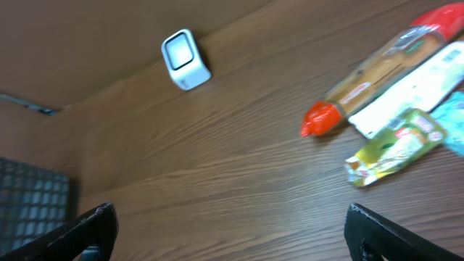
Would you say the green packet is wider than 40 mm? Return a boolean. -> True
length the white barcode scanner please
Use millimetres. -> About 141 mm
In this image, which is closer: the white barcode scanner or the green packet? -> The green packet
